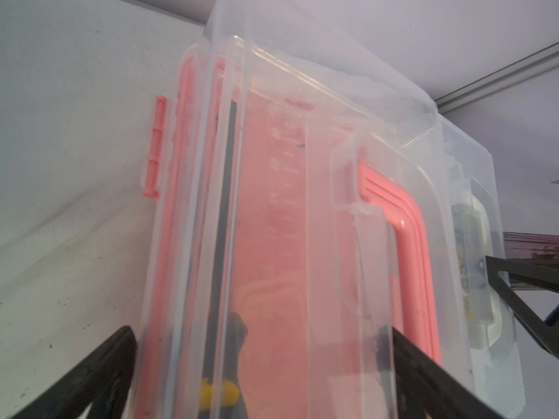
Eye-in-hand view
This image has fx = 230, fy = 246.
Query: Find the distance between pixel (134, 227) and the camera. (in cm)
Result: Somewhere near 17.8 centimetres.
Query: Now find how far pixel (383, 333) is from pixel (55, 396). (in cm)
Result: Approximately 10.6 centimetres.
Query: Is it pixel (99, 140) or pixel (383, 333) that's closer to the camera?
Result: Should be pixel (383, 333).
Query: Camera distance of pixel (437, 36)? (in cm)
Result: The camera is 36.3 centimetres from pixel (437, 36).
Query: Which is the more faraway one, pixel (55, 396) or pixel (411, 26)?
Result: That's pixel (411, 26).
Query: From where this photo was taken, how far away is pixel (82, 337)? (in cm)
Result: Somewhere near 15.2 centimetres.
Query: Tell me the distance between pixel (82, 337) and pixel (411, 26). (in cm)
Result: approx 48.1 centimetres
